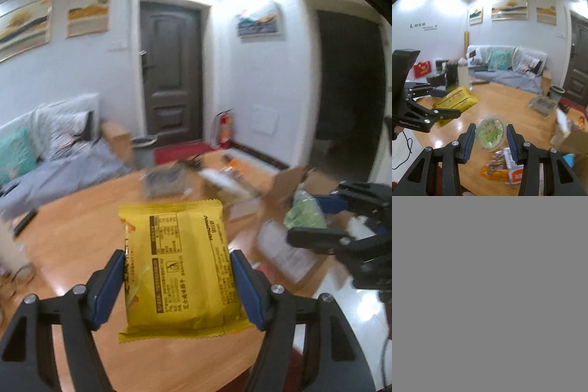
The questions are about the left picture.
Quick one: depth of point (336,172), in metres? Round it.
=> About 1.98m
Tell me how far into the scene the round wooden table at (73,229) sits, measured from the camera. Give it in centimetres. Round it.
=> About 42cm
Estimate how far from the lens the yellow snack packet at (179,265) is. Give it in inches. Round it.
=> About 4in
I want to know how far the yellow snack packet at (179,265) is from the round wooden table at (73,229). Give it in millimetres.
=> About 452mm
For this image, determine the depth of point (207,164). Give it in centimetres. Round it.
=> About 76cm
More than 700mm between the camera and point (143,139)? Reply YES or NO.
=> YES
